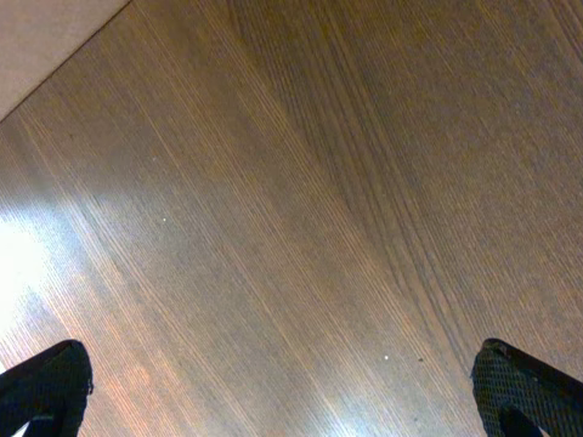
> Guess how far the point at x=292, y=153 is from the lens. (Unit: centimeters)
about 29.7 cm
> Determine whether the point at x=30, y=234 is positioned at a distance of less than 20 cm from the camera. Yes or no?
no
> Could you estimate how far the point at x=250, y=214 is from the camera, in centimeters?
about 31.1 cm
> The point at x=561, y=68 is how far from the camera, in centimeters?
about 25.3 cm
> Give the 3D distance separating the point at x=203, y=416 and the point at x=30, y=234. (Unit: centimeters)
about 23.0 cm
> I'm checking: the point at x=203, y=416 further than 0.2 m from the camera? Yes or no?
yes
